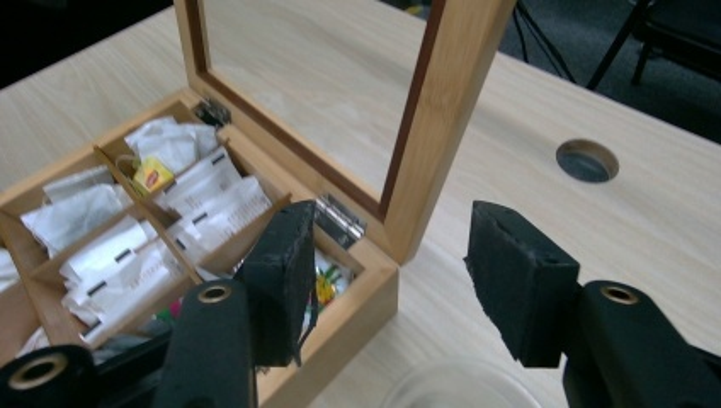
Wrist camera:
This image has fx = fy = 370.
**Does the hinge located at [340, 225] miss out on being the more distant of it and the lid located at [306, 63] from the lens?**
yes

**Were the two exactly the same model, which would appear tinier in this gripper's view, the hinge or the lid?**
the lid

